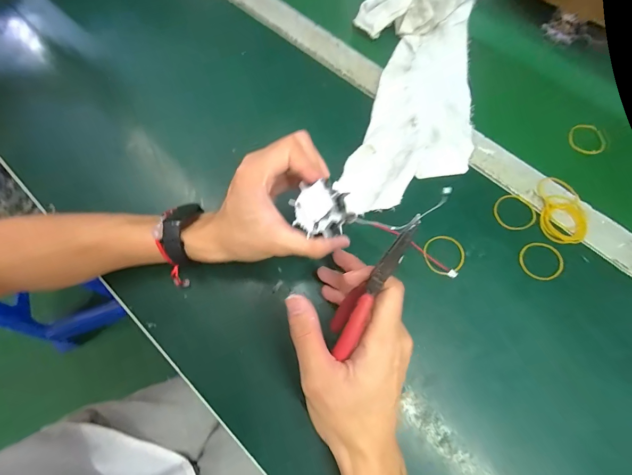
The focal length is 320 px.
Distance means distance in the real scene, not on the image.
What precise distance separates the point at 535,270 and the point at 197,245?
0.319 m

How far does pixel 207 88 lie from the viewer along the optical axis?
0.511 m

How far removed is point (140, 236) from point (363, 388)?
23.4 centimetres

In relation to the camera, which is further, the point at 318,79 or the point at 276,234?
the point at 318,79

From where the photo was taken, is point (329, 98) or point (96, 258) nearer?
point (96, 258)

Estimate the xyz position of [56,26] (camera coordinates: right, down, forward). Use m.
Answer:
(-0.361, -0.293, 0.446)

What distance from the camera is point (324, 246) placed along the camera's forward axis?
25.2 centimetres

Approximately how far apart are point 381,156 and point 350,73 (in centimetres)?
12.2

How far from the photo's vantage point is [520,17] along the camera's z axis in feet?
1.491

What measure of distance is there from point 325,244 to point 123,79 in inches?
17.70

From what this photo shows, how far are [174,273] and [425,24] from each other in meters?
0.422

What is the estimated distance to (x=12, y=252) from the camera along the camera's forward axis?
0.918 ft

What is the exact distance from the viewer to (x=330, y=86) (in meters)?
0.403

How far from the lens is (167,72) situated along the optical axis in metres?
0.483

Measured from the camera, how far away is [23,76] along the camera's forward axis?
46.0 centimetres

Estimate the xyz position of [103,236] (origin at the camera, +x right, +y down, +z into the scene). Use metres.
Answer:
(-0.195, -0.001, 0.294)

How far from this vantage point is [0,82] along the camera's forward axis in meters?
0.461

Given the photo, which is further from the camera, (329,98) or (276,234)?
(329,98)

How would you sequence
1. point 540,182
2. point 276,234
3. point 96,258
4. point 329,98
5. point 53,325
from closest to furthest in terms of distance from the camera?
point 276,234 < point 96,258 < point 540,182 < point 329,98 < point 53,325

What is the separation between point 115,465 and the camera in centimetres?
37.0

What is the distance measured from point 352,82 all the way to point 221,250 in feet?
0.860

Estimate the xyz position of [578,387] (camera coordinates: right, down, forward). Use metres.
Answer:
(0.340, 0.194, 0.415)

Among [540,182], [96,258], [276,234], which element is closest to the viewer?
[276,234]
